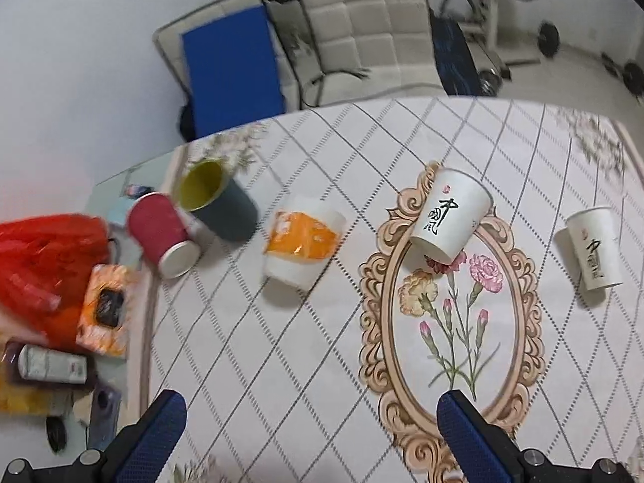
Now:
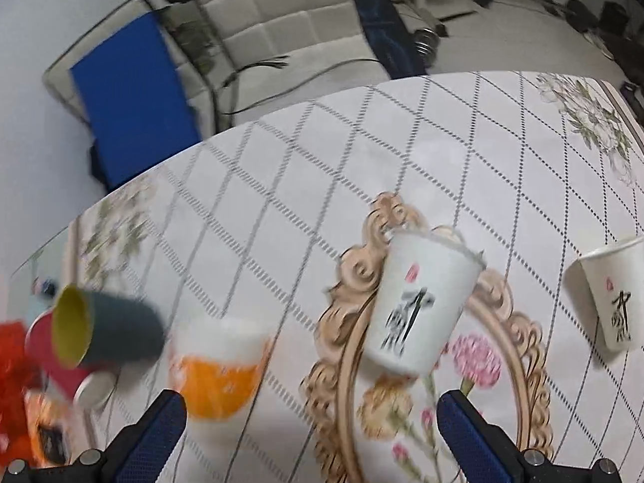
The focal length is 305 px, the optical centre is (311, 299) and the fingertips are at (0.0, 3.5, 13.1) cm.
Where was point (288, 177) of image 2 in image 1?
[371, 141]
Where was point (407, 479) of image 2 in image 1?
[428, 354]
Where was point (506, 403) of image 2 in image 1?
[507, 309]
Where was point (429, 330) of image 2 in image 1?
[455, 225]
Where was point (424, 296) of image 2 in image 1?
[452, 202]
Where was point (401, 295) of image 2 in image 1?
[438, 200]
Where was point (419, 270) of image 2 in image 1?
[451, 188]
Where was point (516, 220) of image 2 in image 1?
[522, 194]
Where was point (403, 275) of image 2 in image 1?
[441, 190]
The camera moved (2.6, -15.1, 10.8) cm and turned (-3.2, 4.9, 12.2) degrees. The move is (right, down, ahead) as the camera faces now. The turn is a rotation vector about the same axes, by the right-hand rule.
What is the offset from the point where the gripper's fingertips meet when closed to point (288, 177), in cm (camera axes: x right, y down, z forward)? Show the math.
Same point in image 1: (371, 141)
Lens distortion: too large to triangulate
Estimated depth ~ 30.8 cm
Right of the camera ~ -2.5 cm
Down from the camera ~ -13.1 cm
Offset = (right, down, depth) - fingertips = (-2.5, -13.1, 30.8) - (0.0, 3.5, 13.1) = (-2.5, -16.6, 17.7) cm
Between the fingers? no
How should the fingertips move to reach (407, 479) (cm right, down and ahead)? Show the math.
Same point in image 1: (428, 354)
Lens distortion: too large to triangulate
Estimated depth ~ 24.1 cm
Right of the camera ~ 9.1 cm
Down from the camera ~ 17.0 cm
Offset = (right, down, depth) - fingertips = (9.1, 17.0, 24.1) - (0.0, 3.5, 13.1) = (9.1, 13.5, 11.0) cm
Between the fingers? no
